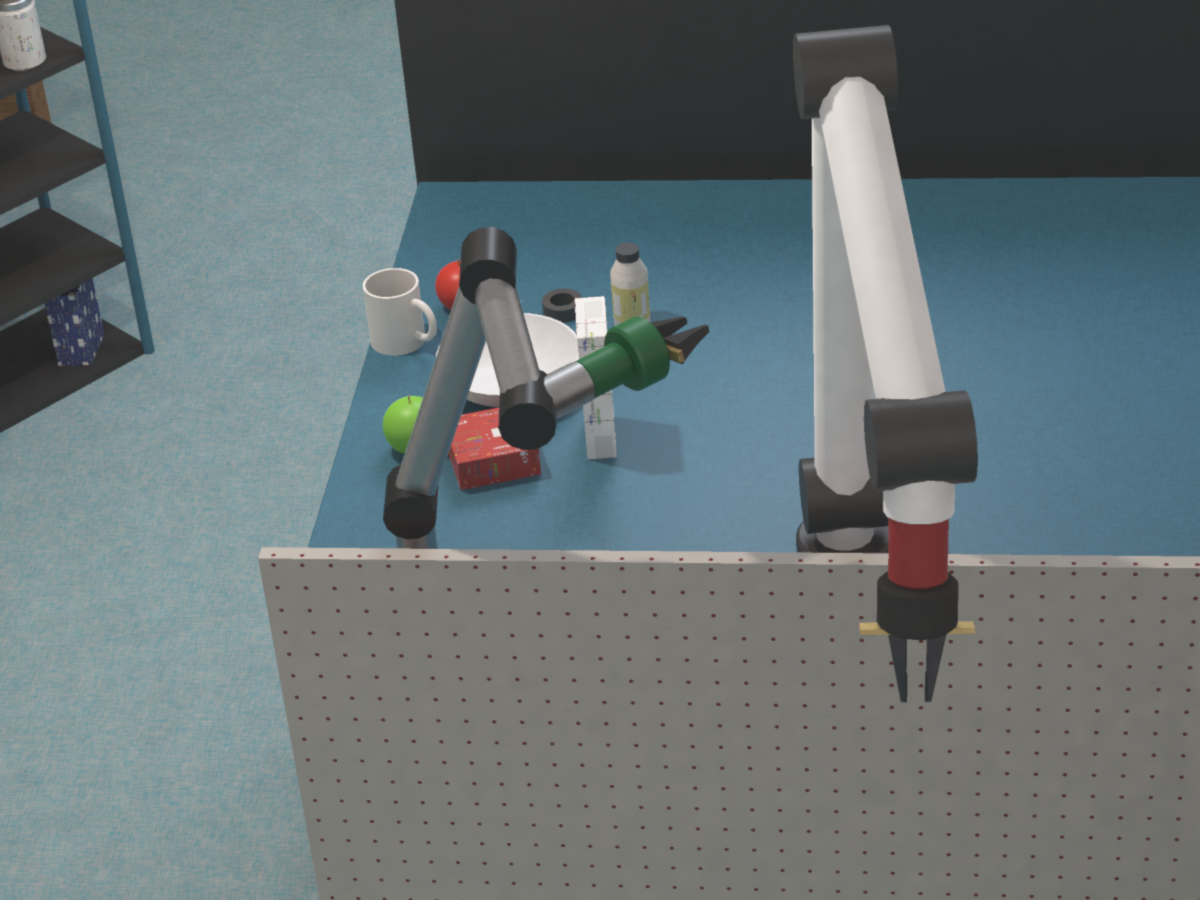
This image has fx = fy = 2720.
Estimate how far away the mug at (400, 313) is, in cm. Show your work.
Actual size ≈ 11.3 cm
Endpoints: (394, 268), (406, 353)
Size in the image = √((406 − 394)² + (353 − 268)²) = 86 px
Distance from the camera = focal length × actual size ÷ size in the image = 2720 × 11.3 ÷ 86 = 357.4 cm
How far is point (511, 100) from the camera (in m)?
3.834
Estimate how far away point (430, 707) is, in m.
3.125
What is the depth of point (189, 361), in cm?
510.3
